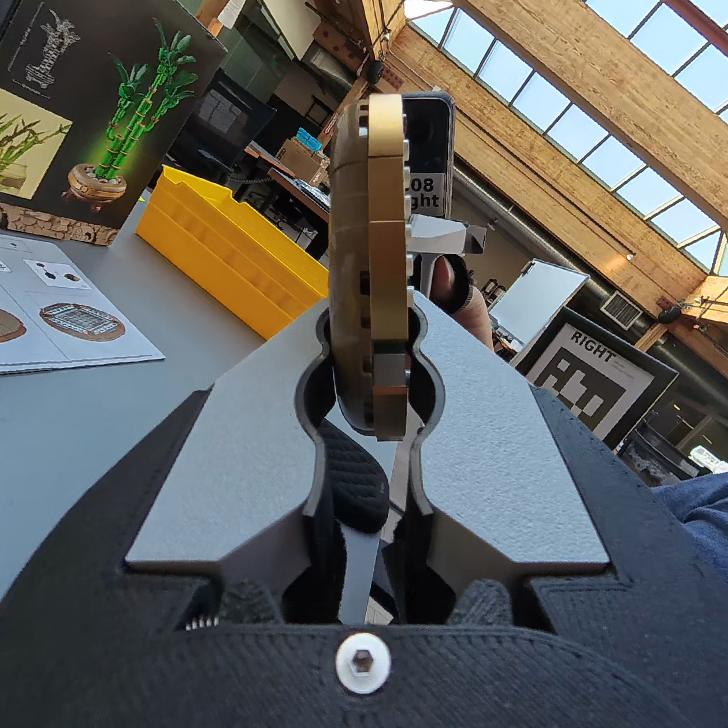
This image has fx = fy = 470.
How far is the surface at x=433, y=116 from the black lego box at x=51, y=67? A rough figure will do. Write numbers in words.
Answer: thirty-two centimetres
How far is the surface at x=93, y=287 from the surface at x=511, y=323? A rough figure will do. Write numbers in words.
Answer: three hundred twenty-four centimetres
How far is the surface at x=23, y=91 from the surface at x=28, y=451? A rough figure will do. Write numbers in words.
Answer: thirty centimetres
